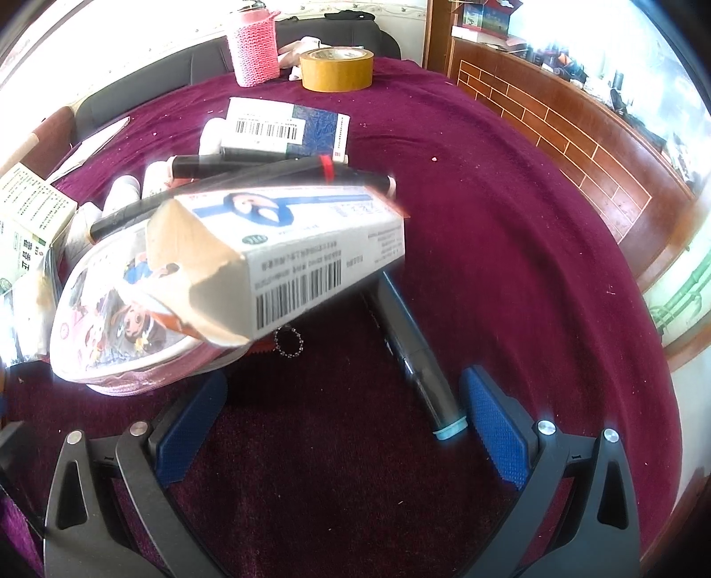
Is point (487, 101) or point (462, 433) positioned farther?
point (487, 101)

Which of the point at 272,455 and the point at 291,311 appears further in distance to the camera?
the point at 272,455

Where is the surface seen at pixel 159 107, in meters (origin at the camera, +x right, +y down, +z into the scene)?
(-0.364, -0.368, 0.358)

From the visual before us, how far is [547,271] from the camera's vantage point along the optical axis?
134 mm

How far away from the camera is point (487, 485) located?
8.0cm

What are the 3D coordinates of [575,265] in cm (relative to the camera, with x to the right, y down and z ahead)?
(16.1, -1.8, 13.7)

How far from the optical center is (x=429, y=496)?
8.1 cm

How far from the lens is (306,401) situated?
0.10m

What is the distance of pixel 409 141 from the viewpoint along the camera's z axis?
0.691ft

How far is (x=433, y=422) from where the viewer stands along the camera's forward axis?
0.09 meters

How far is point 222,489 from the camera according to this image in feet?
0.27

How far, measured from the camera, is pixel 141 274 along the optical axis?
59 millimetres

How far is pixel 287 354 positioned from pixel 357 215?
2.54 inches

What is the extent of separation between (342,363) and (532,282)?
0.12 m

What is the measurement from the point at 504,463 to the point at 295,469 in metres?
0.08

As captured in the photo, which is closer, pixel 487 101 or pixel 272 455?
pixel 272 455

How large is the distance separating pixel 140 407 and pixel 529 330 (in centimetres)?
19.9

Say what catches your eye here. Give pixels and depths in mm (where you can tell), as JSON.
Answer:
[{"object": "pink knitted bottle sleeve", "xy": [256, 47]}, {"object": "wooden cabinet", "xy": [578, 147]}, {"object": "blue-and-white box", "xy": [285, 129], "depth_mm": 136}, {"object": "pink cartoon pouch", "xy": [116, 325], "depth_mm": 59}, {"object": "light blue band", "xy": [451, 429]}, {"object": "torn white-and-blue medicine carton", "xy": [285, 254], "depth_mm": 65}]
